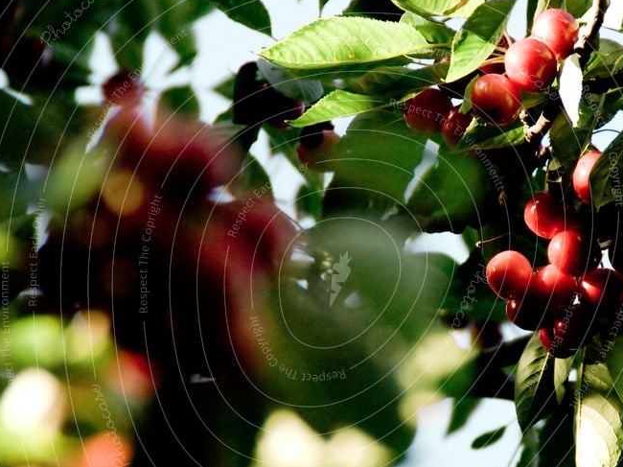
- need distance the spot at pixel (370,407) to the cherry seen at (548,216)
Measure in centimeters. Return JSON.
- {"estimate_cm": 16.0}
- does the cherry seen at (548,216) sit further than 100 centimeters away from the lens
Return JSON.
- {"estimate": false}
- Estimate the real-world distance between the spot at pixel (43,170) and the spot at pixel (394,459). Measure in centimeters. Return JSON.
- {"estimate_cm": 20.7}
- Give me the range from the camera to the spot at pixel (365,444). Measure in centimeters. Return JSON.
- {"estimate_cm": 59.9}
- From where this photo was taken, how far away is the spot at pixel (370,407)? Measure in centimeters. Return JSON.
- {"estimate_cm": 60.1}
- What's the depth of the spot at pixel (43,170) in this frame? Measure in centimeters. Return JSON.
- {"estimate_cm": 59.3}
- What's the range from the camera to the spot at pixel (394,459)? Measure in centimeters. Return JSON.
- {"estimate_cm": 60.1}
